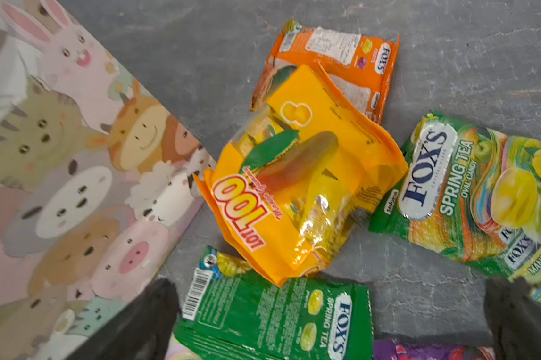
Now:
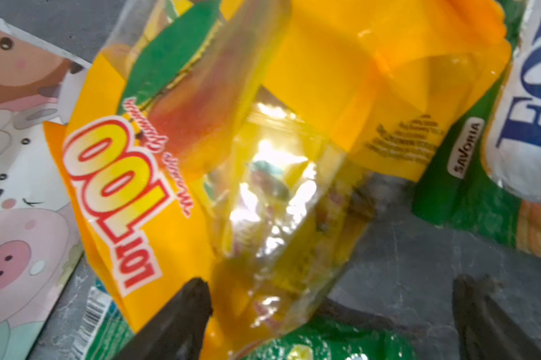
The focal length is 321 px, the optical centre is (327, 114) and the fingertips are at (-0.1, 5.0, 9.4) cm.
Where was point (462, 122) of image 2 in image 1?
[390, 191]
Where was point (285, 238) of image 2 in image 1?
[325, 230]
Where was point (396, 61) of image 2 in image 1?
[369, 166]
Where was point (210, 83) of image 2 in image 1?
[292, 164]
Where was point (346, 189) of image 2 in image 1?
[347, 212]
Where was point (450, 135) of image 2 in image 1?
[385, 196]
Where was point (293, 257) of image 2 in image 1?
[327, 239]
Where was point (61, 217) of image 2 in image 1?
[168, 231]
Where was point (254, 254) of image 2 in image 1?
[313, 236]
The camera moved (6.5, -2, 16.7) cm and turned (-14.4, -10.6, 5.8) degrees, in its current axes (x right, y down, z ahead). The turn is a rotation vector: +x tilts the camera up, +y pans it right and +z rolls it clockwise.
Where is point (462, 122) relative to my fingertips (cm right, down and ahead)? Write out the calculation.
In image 1: (390, 191)
Lens distortion: small, but non-square pixels can throw off triangulation
Depth ≈ 13.1 cm
Right of the camera = (x − centre x) × depth / focal length = (462 − 327) × 13.1 / 321 = 5.5 cm
Down from the camera = (y − centre y) × depth / focal length = (122 − 114) × 13.1 / 321 = 0.3 cm
From the fingertips = (right, down, depth) − fingertips = (5.5, 0.3, 13.1) − (-0.1, 5.0, 9.4) = (5.6, -4.7, 3.7) cm
If I closed now, would that point be between the fingertips? no
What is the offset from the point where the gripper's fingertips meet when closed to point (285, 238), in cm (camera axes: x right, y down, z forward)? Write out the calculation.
In image 1: (325, 230)
Lens distortion: small
Corrected for the turn = (325, 230) rotated by (14.4, 10.6, -5.8) degrees = (391, 143)
Disparity in x = 391 − 285 = 106 px
Pixels from centre = 391 − 327 = 64 px
Depth = (focal length × move right − pixels from centre × move ahead) / disparity = (321 × 6.5 − 64 × 16.7) / 106 = (2086.5 − 1068.8) / 106 = 1017.7 / 106 = 9.6 cm
Right of the camera ≈ -1.3 cm
Down from the camera ≈ 3.5 cm
From the fingertips = (right, down, depth) − fingertips = (-1.3, 3.5, 9.6) − (-0.1, 5.0, 9.4) = (-1.2, -1.5, 0.2) cm
If I closed now, would that point be between the fingertips? maybe
